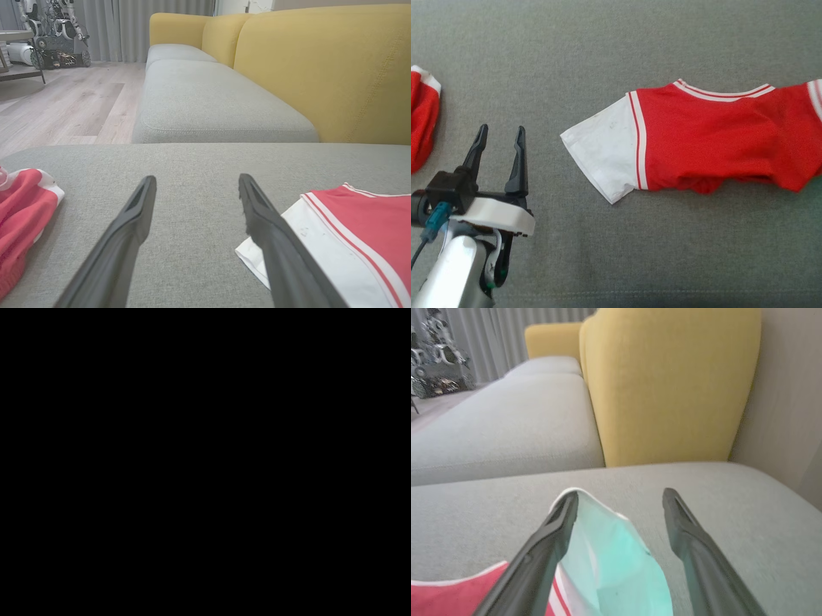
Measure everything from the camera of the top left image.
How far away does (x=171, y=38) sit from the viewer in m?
2.54

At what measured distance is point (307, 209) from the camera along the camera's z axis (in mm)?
253

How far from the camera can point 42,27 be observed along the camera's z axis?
261.7 cm

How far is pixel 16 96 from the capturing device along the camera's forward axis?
1.59 meters

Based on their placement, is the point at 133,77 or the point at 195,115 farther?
the point at 133,77

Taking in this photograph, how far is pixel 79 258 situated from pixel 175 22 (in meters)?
2.81

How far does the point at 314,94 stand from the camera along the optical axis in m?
0.73

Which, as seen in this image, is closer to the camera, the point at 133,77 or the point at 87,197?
the point at 87,197

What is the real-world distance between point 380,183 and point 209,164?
26.8 cm

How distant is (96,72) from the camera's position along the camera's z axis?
2.54 meters

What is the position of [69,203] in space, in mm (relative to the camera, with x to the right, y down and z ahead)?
(-164, 59, 239)

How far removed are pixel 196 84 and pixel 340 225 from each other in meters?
0.71

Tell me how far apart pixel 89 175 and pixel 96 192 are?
4.6 centimetres

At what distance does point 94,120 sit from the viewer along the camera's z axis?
4.331 feet

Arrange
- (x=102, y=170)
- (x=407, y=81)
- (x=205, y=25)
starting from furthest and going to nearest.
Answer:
(x=205, y=25)
(x=407, y=81)
(x=102, y=170)

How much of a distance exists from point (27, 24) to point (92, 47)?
81.0 centimetres

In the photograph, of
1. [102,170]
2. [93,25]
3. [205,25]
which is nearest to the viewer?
[102,170]

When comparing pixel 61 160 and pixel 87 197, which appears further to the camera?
pixel 61 160

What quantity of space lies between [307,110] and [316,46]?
0.699 feet

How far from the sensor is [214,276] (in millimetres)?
181

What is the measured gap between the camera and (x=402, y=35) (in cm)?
49.9

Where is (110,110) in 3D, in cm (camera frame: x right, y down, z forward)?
(-69.4, -32.0, 150.0)

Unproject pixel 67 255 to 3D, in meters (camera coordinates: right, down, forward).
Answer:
(-0.130, 0.096, 0.183)
